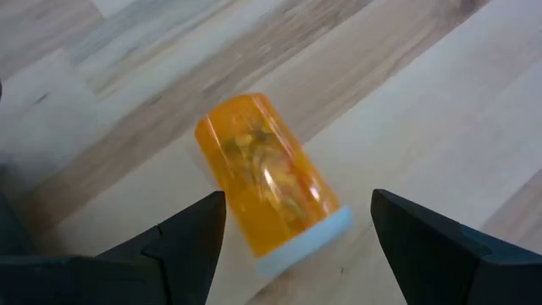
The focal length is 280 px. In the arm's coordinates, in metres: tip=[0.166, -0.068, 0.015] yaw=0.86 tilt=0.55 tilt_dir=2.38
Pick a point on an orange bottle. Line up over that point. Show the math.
Orange bottle: pixel (263, 183)
Going straight down, the gripper lands at: (299, 202)
Gap right in the picture ~ -0.014 m
Gap up in the picture ~ 0.007 m
Picture right, in the arm's axes = (cos(yaw), sin(yaw)) = (cos(0.86), sin(0.86)) = (0.652, 0.758)
Picture up, in the arm's axes = (-sin(yaw), cos(yaw)) = (-0.758, 0.652)
Move = gap right * picture right + gap up * picture up = -0.014 * (0.652, 0.758) + 0.007 * (-0.758, 0.652) = (-0.014, -0.006) m
New position = tip + move = (0.166, -0.068) + (-0.014, -0.006) = (0.152, -0.074) m
Distance to move = sqrt((-0.014)**2 + (-0.006)**2) = 0.015 m
Lined up to begin with (within 0.02 m)? 0.015 < 0.02, so yes
